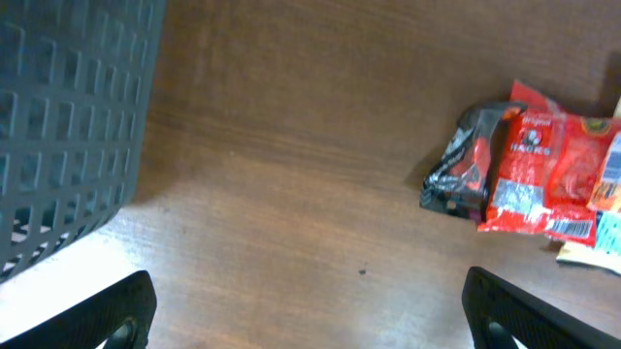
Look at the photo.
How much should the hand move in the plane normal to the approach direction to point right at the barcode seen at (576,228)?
right by 272 mm, down by 118 mm

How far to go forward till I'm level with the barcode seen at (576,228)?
roughly 193 mm

